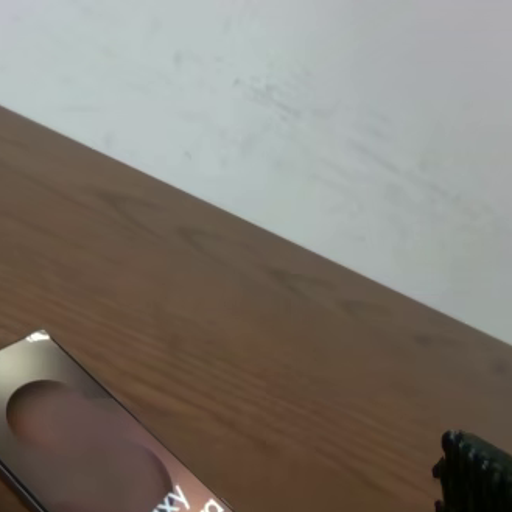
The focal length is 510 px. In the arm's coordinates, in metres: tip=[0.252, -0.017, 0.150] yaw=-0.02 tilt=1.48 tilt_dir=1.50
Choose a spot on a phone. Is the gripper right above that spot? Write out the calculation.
Phone: pixel (128, 508)
Going straight down, the gripper lands: below the picture
Gap right in the picture ≈ 0.028 m
Gap up in the picture ≈ 0.090 m
Picture right, in the arm's axes = (cos(yaw), sin(yaw)) = (cos(-0.02), sin(-0.02)) = (1.000, -0.020)
Picture up, in the arm's axes = (-sin(yaw), cos(yaw)) = (0.020, 1.000)
Move = gap right × picture right + gap up × picture up = 0.028 × (1.000, -0.020) + 0.090 × (0.020, 1.000) = (0.030, 0.089) m
Goal = tip + move = (0.252, -0.017) + (0.030, 0.089) = (0.282, 0.072) m
Distance to move = √(0.030² + 0.089²) = 0.094 m
Lined up (within 0.02 m)? 0.094 ≥ 0.02, so no
